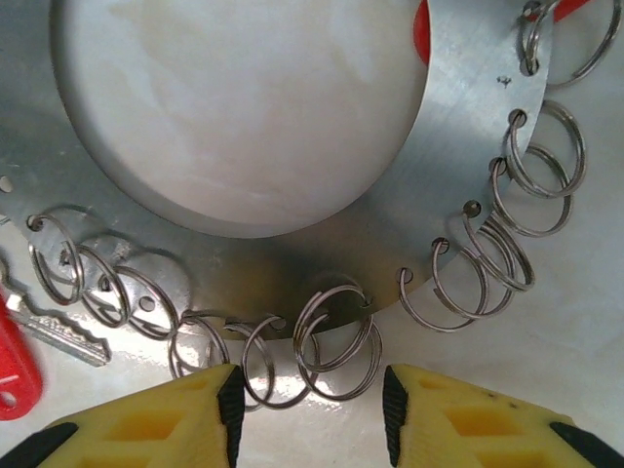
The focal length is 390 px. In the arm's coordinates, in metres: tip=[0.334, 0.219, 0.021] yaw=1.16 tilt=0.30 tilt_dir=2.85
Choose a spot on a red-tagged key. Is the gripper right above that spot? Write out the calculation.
Red-tagged key: pixel (20, 377)
Going straight down, the gripper lands at: (315, 361)
Gap right in the picture: about -0.082 m
Gap up in the picture: about -0.005 m
Picture right, in the arm's axes = (cos(yaw), sin(yaw)) = (cos(1.16), sin(1.16)) = (0.399, 0.917)
Picture up, in the arm's axes = (-sin(yaw), cos(yaw)) = (-0.917, 0.399)
Move = gap right * picture right + gap up * picture up = -0.082 * (0.399, 0.917) + (-0.005) * (-0.917, 0.399) = (-0.028, -0.077) m
Target = tip + move = (0.334, 0.219) + (-0.028, -0.077) = (0.306, 0.142) m
Distance to move = sqrt((-0.028)^2 + (-0.077)^2) = 0.082 m
Lined up (within 0.02 m)? 0.082 >= 0.02, so no
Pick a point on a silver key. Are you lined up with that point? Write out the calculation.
Silver key: pixel (53, 329)
Going straight down, the gripper lands at: (315, 361)
Gap right in the picture: about -0.073 m
Gap up in the picture: about 0.008 m
Picture right, in the arm's axes = (cos(yaw), sin(yaw)) = (cos(1.16), sin(1.16)) = (0.399, 0.917)
Picture up, in the arm's axes = (-sin(yaw), cos(yaw)) = (-0.917, 0.399)
Move = gap right * picture right + gap up * picture up = -0.073 * (0.399, 0.917) + 0.008 * (-0.917, 0.399) = (-0.036, -0.064) m
Target = tip + move = (0.334, 0.219) + (-0.036, -0.064) = (0.298, 0.155) m
Distance to move = sqrt((-0.036)^2 + (-0.064)^2) = 0.073 m
Lined up (within 0.02 m)? 0.073 >= 0.02, so no
